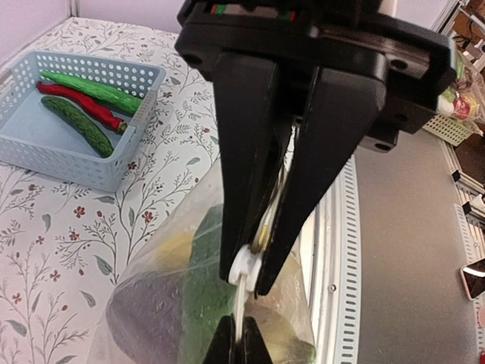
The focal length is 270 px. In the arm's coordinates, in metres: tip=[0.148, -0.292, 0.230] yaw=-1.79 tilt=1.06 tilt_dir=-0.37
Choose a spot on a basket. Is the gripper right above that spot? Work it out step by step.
Basket: at (38, 144)
Going straight down, the gripper lands at: (187, 343)
Offset right in the image ≈ -0.214 m
Offset up in the image ≈ 0.190 m
Image right, in the arm's axes = (cos(yaw), sin(yaw)) = (cos(-1.79), sin(-1.79)) = (-0.217, -0.976)
Image up, in the arm's axes = (-sin(yaw), cos(yaw)) = (0.976, -0.217)
Move = offset right × image right + offset up × image up = -0.214 × (-0.217, -0.976) + 0.190 × (0.976, -0.217) = (0.232, 0.168) m
New position = tip + move = (0.148, -0.292) + (0.232, 0.168) = (0.380, -0.124) m
Distance to move = √(0.232² + 0.168²) = 0.286 m
Lined up (within 0.02 m)? 0.286 ≥ 0.02, so no
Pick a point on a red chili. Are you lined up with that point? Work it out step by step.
Red chili: at (103, 114)
Going straight down, the gripper lands at: (187, 343)
Offset right in the image ≈ -0.173 m
Offset up in the image ≈ 0.317 m
Image right, in the arm's axes = (cos(yaw), sin(yaw)) = (cos(-1.79), sin(-1.79)) = (-0.217, -0.976)
Image up, in the arm's axes = (-sin(yaw), cos(yaw)) = (0.976, -0.217)
Move = offset right × image right + offset up × image up = -0.173 × (-0.217, -0.976) + 0.317 × (0.976, -0.217) = (0.347, 0.100) m
New position = tip + move = (0.148, -0.292) + (0.347, 0.100) = (0.495, -0.192) m
Distance to move = √(0.347² + 0.100²) = 0.361 m
Lined up (within 0.02 m)? 0.361 ≥ 0.02, so no
